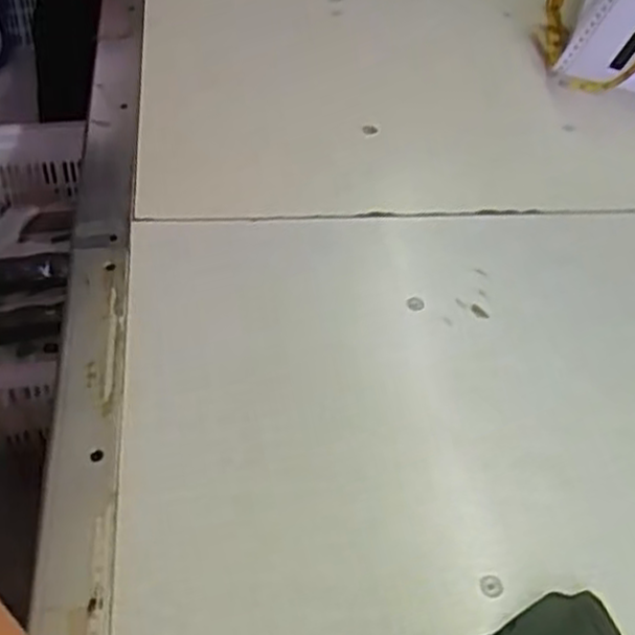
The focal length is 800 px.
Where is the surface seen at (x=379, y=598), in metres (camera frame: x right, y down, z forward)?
(0.039, 0.177, 0.515)

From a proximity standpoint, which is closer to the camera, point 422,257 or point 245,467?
point 245,467

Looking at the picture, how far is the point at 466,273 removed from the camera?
28.23 inches

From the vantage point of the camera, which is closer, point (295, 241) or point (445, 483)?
point (445, 483)

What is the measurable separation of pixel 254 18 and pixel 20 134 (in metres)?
0.608

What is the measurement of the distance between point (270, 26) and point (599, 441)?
0.731 metres

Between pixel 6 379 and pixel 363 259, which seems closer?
pixel 363 259

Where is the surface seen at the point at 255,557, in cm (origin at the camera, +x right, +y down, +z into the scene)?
(-4.0, 15.4, 52.3)

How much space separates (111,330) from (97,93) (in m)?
0.349

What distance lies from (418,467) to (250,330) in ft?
0.578

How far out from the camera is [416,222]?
0.767 meters

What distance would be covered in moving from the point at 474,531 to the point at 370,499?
0.073 m

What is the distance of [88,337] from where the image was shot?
618 mm

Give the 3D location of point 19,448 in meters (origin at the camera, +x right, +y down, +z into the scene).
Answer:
(-0.483, 0.212, 1.306)

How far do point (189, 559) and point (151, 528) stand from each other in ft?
0.115

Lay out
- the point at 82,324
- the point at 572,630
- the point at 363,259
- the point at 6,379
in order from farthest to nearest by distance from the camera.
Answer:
the point at 6,379
the point at 363,259
the point at 82,324
the point at 572,630

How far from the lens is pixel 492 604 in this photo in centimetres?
52.0

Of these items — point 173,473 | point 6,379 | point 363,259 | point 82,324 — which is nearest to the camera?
point 173,473

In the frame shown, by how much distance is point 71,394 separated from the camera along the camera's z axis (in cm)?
59.2

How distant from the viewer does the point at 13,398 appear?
128.3 centimetres

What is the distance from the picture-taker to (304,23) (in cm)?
107.3

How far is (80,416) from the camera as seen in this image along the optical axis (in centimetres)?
57.6

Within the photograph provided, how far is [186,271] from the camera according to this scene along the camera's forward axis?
69.2cm
